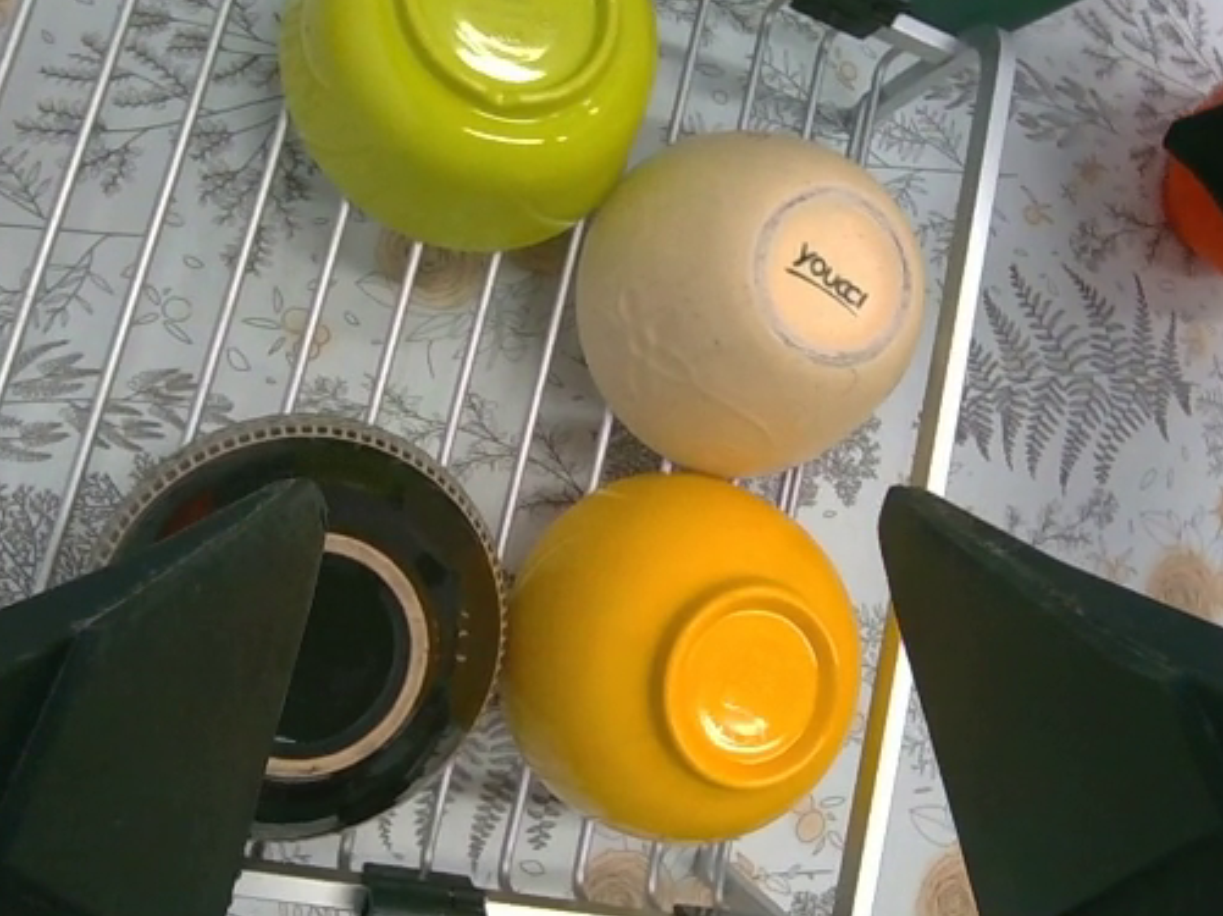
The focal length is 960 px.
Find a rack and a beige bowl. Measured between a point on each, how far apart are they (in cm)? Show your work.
Rack: at (560, 914), depth ≈ 25.8 cm
Beige bowl: at (750, 272), depth ≈ 25.0 cm
Difference in the image plane ≈ 18.0 cm
Depth difference = 25.8 − 25.0 = 0.8 cm
Distance = √(difference in the image plane² + depth difference²) = √(18.0² + 0.8²) = 18.0 cm
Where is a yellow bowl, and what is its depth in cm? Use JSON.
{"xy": [467, 30], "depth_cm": 24.4}
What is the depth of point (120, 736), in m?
0.091
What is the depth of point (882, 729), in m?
0.268
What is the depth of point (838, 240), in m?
0.260
